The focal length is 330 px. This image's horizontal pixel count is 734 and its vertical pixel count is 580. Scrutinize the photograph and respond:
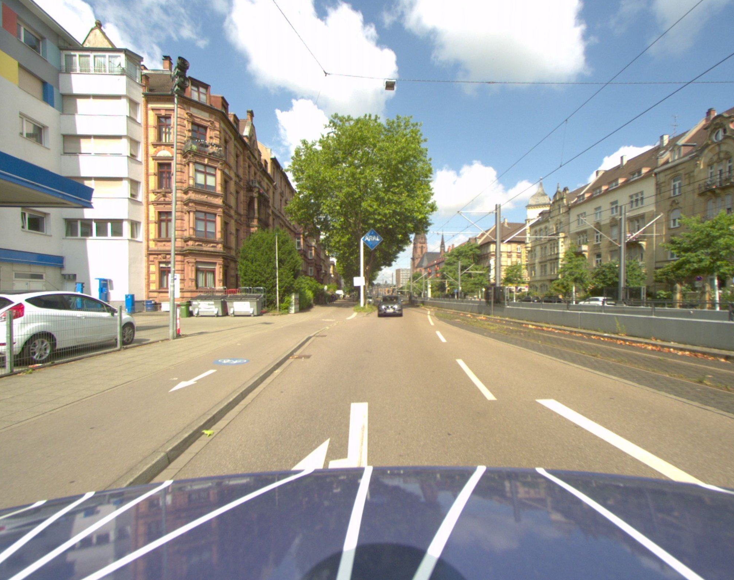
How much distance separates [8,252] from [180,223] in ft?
29.7

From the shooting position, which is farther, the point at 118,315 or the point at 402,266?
the point at 402,266

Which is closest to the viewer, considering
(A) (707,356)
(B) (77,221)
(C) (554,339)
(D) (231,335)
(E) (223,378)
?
(E) (223,378)

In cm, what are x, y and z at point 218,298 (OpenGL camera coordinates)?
(-940, -60, -2123)

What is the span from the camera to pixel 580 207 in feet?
176

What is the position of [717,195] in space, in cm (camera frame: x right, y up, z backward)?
(3478, 931, -3308)

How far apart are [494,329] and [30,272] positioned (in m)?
27.2

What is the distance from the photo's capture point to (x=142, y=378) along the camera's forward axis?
6168 mm

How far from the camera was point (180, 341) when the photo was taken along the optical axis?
33.5ft

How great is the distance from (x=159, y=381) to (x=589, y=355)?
958 centimetres

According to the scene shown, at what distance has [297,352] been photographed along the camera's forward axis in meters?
9.71

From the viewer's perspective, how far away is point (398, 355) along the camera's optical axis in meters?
8.83

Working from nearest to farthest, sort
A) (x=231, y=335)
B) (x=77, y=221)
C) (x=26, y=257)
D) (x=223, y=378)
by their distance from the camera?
(x=223, y=378)
(x=231, y=335)
(x=26, y=257)
(x=77, y=221)

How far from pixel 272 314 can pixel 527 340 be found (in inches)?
662

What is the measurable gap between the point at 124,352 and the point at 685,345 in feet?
47.0

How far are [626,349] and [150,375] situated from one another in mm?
11722

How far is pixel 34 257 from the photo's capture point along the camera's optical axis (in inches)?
820

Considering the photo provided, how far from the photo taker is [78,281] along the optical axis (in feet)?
75.0

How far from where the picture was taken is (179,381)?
6.08m

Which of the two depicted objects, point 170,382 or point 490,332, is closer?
point 170,382

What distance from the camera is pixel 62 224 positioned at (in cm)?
2282

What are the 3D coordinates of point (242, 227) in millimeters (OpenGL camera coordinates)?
(-11710, 5840, -31650)

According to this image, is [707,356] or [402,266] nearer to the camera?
[707,356]
